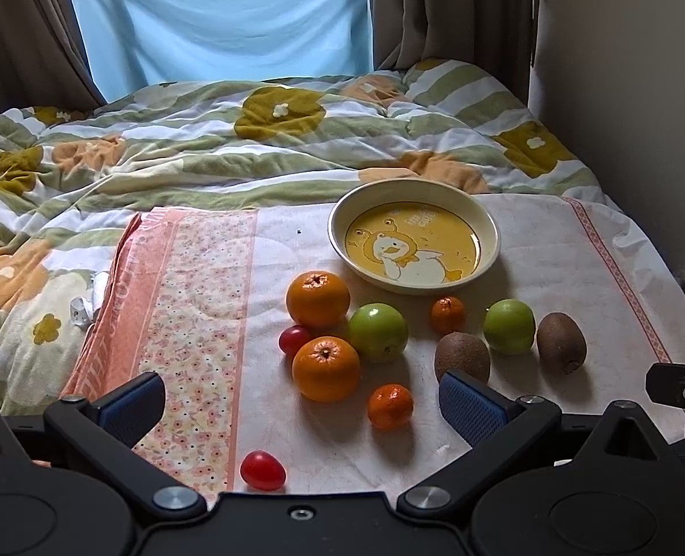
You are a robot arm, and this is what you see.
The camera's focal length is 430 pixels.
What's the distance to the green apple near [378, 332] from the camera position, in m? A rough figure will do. 0.37 m
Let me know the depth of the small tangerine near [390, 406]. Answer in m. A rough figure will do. 0.34 m
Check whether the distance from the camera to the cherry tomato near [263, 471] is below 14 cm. no
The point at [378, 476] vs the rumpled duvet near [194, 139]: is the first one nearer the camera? yes
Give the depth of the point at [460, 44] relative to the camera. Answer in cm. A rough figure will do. 129 cm
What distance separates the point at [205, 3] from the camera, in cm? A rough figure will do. 134 cm
